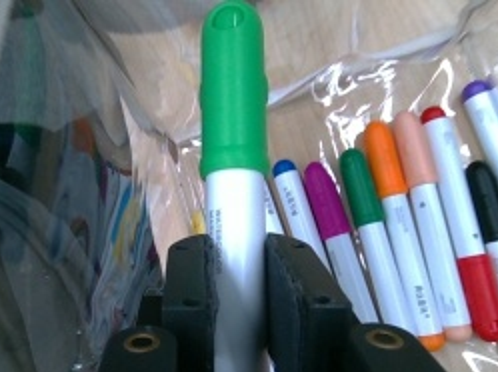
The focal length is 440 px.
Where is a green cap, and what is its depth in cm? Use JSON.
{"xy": [367, 207], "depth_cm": 24.6}
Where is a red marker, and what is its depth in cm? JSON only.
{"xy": [479, 277], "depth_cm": 23.3}
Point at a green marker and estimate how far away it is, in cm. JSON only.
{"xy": [233, 83], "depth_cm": 10.8}
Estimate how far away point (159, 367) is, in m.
0.063
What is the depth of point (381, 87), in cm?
27.0
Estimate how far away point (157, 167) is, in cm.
28.7
